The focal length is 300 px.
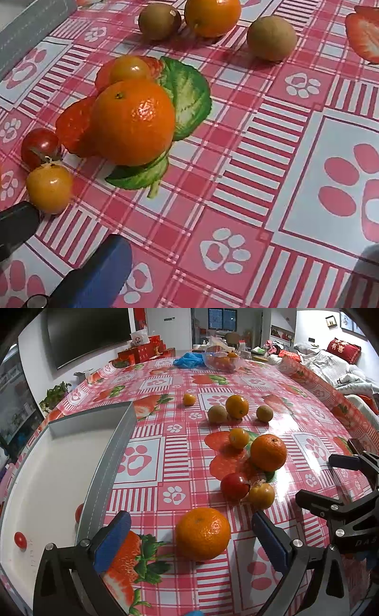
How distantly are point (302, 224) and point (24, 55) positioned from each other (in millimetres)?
246

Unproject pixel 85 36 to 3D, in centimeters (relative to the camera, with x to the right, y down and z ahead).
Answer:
(-8.5, -8.8, 21.4)

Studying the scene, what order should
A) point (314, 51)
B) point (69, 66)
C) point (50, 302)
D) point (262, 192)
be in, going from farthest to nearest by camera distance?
1. point (69, 66)
2. point (314, 51)
3. point (262, 192)
4. point (50, 302)

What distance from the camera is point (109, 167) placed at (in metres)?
0.145

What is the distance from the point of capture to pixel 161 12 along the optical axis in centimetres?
17.3

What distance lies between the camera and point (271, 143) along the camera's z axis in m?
0.134

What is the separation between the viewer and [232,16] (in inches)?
6.49

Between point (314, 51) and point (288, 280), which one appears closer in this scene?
point (288, 280)

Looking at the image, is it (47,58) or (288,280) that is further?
(47,58)

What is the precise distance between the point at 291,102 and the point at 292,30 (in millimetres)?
42

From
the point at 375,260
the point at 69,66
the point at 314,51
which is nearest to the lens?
the point at 375,260

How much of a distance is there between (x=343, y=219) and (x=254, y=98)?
2.94 inches

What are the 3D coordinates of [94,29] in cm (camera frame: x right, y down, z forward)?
(-7.9, -9.5, 21.7)

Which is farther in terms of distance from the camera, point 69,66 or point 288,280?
point 69,66

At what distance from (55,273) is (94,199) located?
0.131 feet

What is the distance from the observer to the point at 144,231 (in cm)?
12.4

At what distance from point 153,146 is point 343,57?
0.398 ft

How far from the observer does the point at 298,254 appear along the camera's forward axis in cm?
10.6

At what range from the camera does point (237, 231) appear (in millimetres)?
116

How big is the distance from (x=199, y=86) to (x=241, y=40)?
1.78 inches

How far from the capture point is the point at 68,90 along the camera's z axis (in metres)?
0.183

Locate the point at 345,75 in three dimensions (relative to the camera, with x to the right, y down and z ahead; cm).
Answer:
(8.5, -4.4, 14.7)

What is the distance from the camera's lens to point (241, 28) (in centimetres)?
18.4
